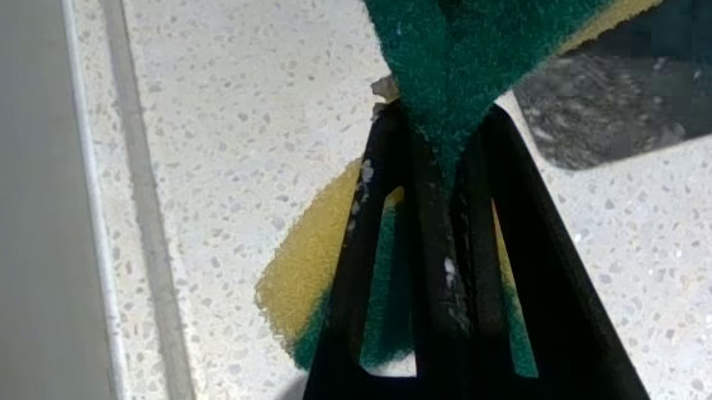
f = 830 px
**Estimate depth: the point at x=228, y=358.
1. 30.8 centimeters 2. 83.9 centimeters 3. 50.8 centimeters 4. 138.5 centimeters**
1

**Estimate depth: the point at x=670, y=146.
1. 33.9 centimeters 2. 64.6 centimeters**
1

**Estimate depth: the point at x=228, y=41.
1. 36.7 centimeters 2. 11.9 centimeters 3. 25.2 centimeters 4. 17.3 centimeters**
1

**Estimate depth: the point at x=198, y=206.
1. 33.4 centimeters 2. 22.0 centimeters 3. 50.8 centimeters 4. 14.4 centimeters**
1

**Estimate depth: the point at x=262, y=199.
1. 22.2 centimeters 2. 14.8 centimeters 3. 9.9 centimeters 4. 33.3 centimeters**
4

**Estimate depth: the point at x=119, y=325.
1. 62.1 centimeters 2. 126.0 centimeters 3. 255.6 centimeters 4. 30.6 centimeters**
4

